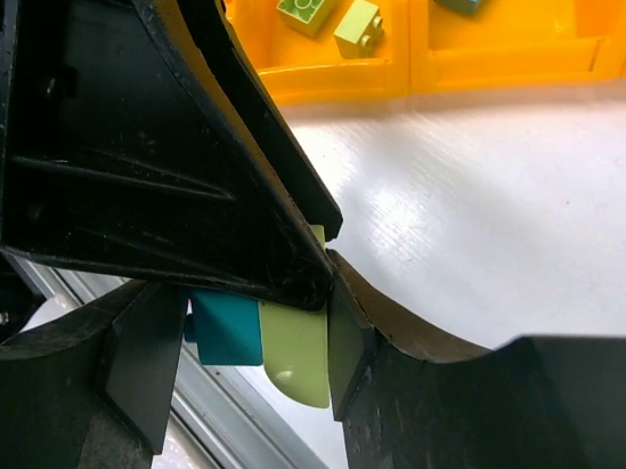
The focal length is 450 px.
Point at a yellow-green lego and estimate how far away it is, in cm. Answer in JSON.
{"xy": [358, 33], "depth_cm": 31.5}
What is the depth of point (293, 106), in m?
0.357
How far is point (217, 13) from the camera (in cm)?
12.5
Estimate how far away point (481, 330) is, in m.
0.289
